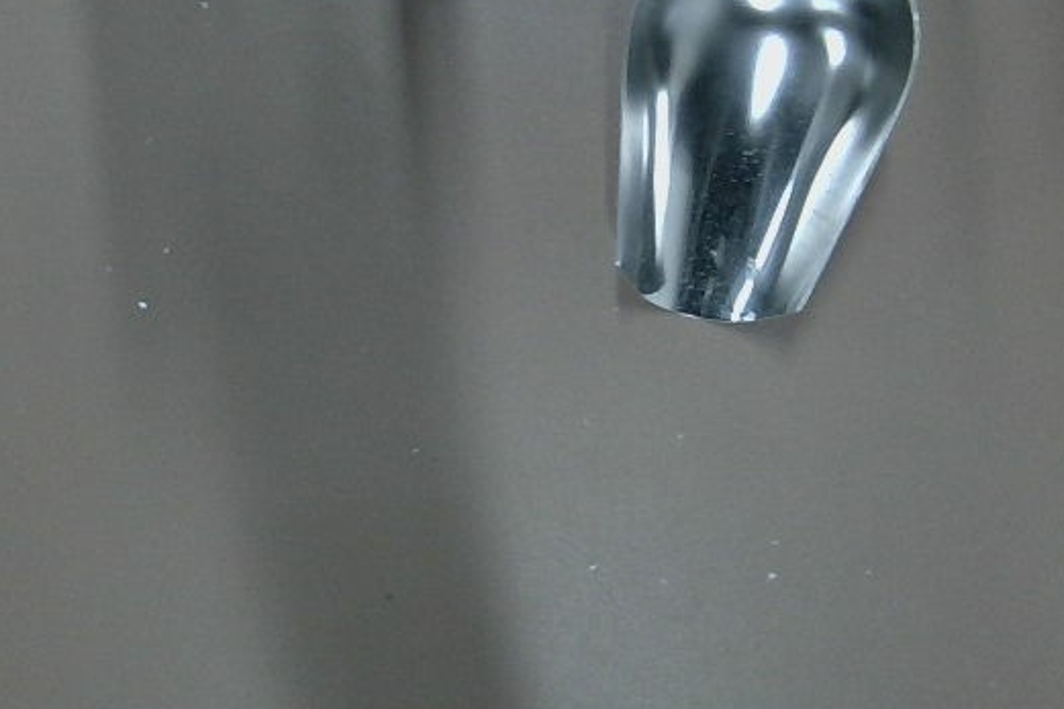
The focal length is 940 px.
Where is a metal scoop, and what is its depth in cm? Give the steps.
Position in the image: (777, 27)
Opposite edges: (633, 20), (909, 76)
Size in pixels = √((909 - 633)² + (76 - 20)²) = 282 px
Actual size ≈ 9.4 cm
Distance from the camera = focal length · actual size / size in pixels = 940 · 9.4 / 282 = 31.3 cm
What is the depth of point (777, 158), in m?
0.323
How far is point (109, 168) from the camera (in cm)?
36.2
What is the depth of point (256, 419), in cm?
36.1
